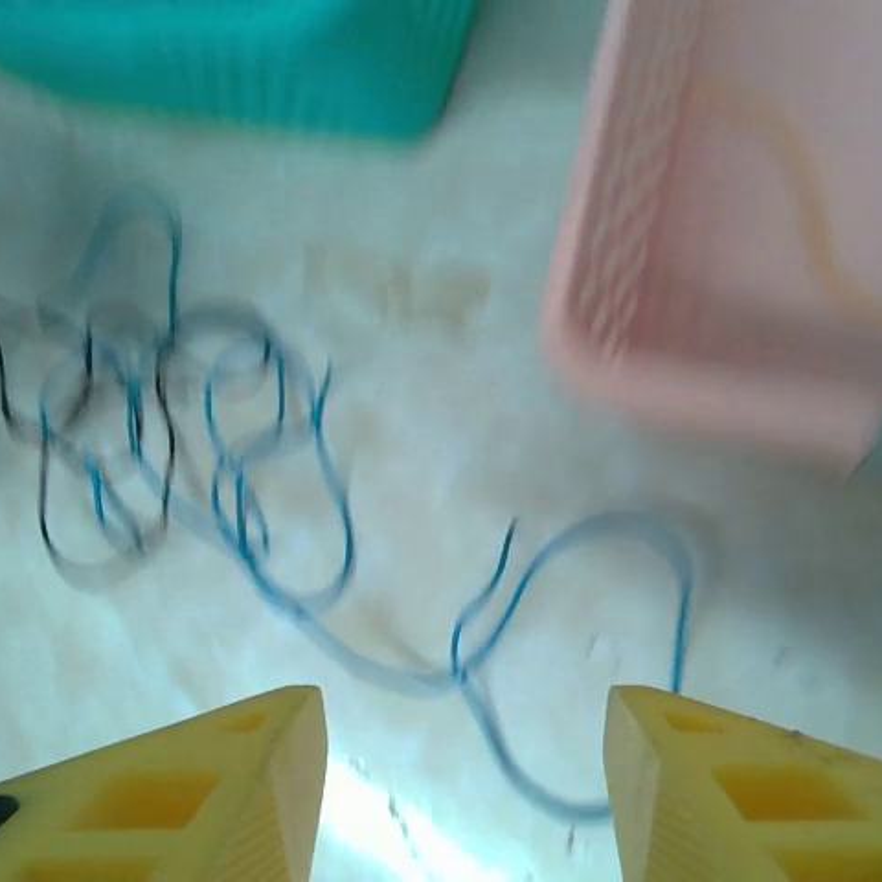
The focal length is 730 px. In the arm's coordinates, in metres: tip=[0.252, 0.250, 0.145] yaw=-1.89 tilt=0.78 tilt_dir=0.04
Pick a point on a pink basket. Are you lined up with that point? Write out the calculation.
Pink basket: at (688, 316)
Where the gripper would land if lowered vertically: (603, 679)
Error right in the picture ≈ 0.032 m
Error up in the picture ≈ 0.106 m
Picture right, in the arm's axes = (cos(yaw), sin(yaw)) = (cos(-1.89), sin(-1.89)) = (-0.314, -0.949)
Picture up, in the arm's axes = (-sin(yaw), cos(yaw)) = (0.949, -0.314)
Move = error right × picture right + error up × picture up = 0.032 × (-0.314, -0.949) + 0.106 × (0.949, -0.314) = (0.091, -0.064) m
Target = tip + move = (0.252, 0.250) + (0.091, -0.064) = (0.343, 0.186) m
Length of the move = √(0.091² + (-0.064)²) = 0.111 m
Lined up (within 0.02 m)? 0.111 ≥ 0.02, so no
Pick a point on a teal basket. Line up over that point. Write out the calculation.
Teal basket: at (316, 65)
Where the gripper would land if lowered vertically: (603, 679)
Error right in the picture ≈ -0.055 m
Error up in the picture ≈ 0.158 m
Picture right, in the arm's axes = (cos(yaw), sin(yaw)) = (cos(-1.89), sin(-1.89)) = (-0.314, -0.949)
Picture up, in the arm's axes = (-sin(yaw), cos(yaw)) = (0.949, -0.314)
Move = error right × picture right + error up × picture up = -0.055 × (-0.314, -0.949) + 0.158 × (0.949, -0.314) = (0.167, 0.003) m
Target = tip + move = (0.252, 0.250) + (0.167, 0.003) = (0.419, 0.253) m
Length of the move = √(0.167² + 0.003²) = 0.167 m
Lined up before the move (within 0.02 m)? 0.167 ≥ 0.02, so no
